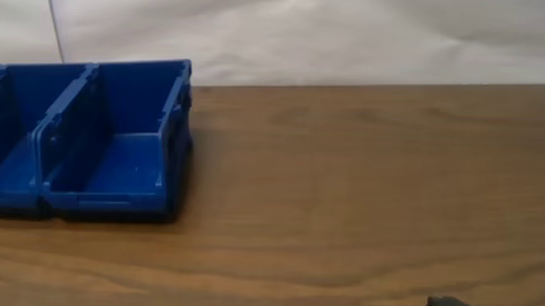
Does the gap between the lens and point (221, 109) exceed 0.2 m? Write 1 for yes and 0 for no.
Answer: 1
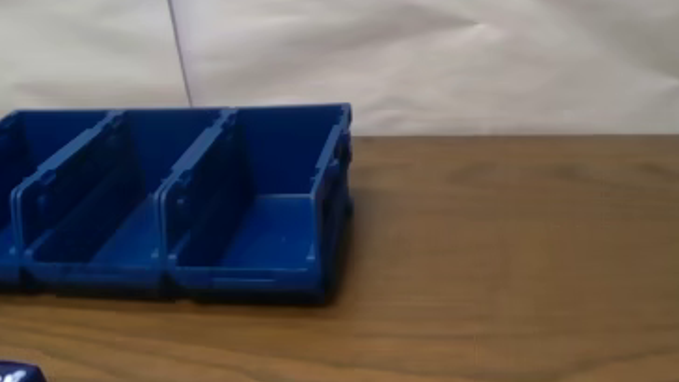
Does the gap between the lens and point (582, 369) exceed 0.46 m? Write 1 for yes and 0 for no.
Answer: 0
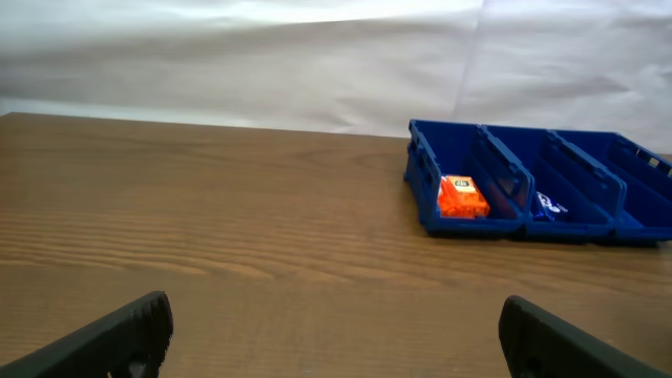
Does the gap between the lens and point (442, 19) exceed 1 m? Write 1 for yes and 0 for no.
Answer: 0
